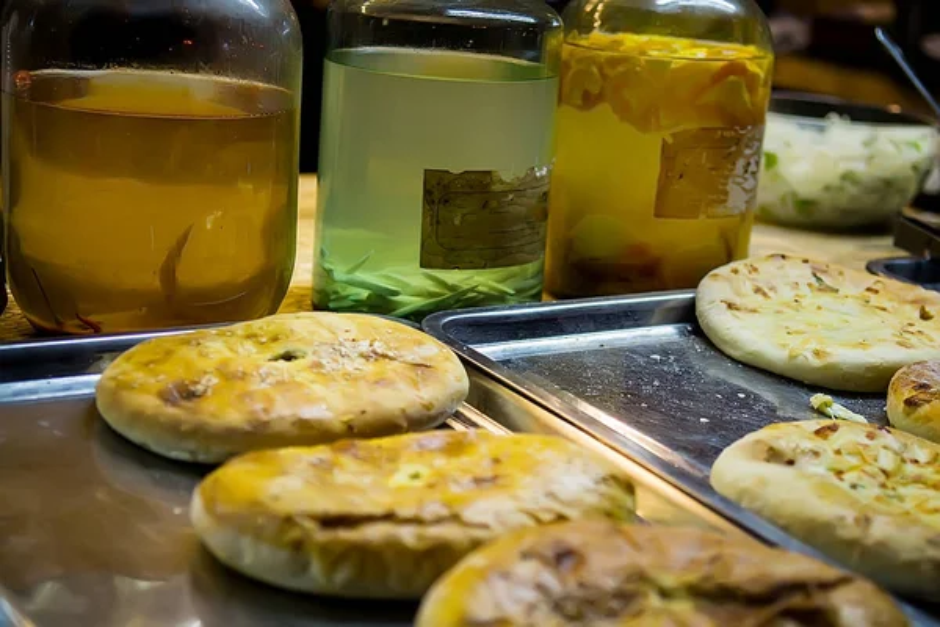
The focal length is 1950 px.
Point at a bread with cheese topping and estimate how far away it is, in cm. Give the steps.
Pixel: (394, 505)
Endpoints: (196, 530), (629, 480)
Apparent size = sqrt((629 - 196)^2 + (530 - 480)^2) = 436 px
True size: about 18.4 cm
Distance = focal length * true size / apparent size = 1950 * 18.4 / 436 = 82.3 cm
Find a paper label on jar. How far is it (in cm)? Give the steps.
Pixel: (483, 218)
Endpoints: (422, 229), (547, 209)
Apparent size = sqrt((547 - 422)^2 + (229 - 209)^2) = 127 px
True size: about 7.2 cm
Distance = focal length * true size / apparent size = 1950 * 7.2 / 127 = 110.6 cm
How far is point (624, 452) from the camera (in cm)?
92.8
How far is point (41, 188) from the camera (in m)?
1.025
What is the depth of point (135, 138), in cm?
100.6
